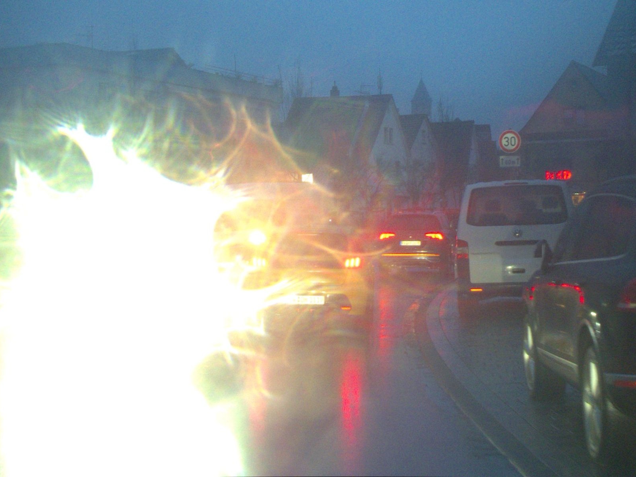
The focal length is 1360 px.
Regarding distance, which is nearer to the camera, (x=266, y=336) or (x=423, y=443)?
(x=423, y=443)

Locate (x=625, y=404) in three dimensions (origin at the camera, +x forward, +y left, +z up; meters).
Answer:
(7.47, -1.69, -0.90)

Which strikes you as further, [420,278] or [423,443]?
[420,278]

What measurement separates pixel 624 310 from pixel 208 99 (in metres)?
73.0

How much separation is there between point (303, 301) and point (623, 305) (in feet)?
33.4

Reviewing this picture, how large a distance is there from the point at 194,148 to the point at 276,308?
201ft

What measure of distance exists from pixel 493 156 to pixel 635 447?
92.0 feet

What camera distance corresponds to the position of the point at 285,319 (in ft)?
57.8

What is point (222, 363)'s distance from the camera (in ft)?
57.5

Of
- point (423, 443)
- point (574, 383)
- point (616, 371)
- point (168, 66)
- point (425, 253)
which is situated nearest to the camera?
point (616, 371)

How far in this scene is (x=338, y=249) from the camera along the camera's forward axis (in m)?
17.6

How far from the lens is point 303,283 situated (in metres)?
17.6

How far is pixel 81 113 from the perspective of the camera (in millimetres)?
68442

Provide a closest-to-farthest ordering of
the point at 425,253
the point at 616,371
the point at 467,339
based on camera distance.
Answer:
1. the point at 616,371
2. the point at 467,339
3. the point at 425,253

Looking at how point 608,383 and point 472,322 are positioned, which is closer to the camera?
point 608,383

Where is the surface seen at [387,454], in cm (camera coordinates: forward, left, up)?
(888, -45, -140)

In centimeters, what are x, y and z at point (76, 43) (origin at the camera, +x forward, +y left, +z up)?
(6813, 1209, 966)

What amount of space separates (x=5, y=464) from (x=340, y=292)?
932 centimetres

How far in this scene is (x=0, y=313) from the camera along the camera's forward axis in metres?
22.6

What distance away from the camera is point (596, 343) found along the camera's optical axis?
732cm

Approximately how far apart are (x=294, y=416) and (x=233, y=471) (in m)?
9.23

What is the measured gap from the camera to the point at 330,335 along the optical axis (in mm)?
17494

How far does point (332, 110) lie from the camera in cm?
4900
